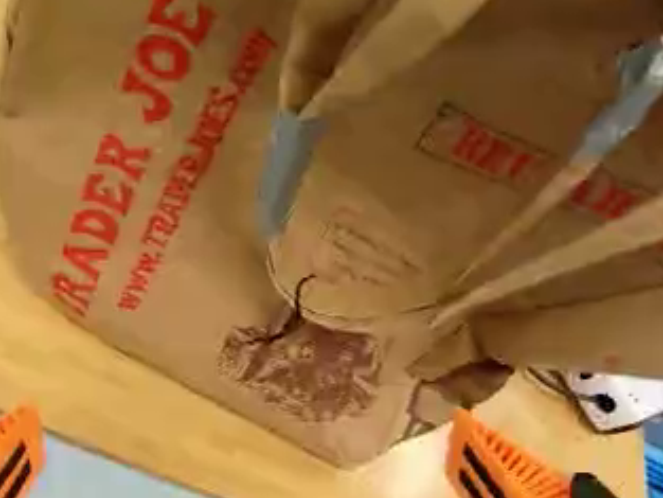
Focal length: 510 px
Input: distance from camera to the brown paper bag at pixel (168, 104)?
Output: 9.4 in
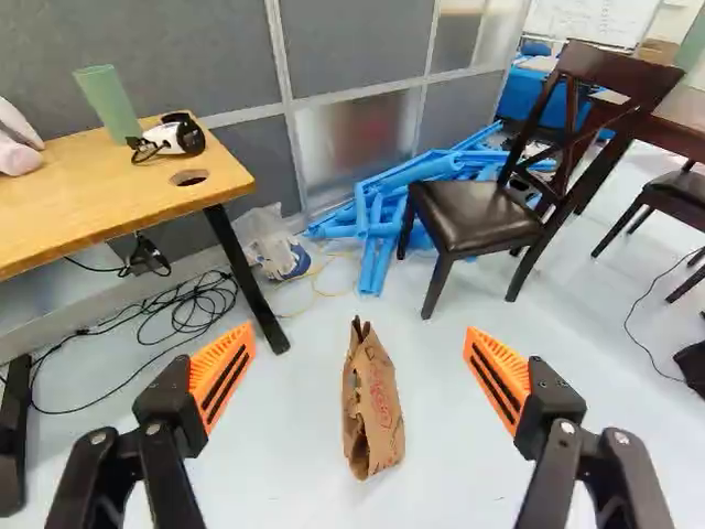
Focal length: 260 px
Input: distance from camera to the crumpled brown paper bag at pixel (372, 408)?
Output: 26.2 in
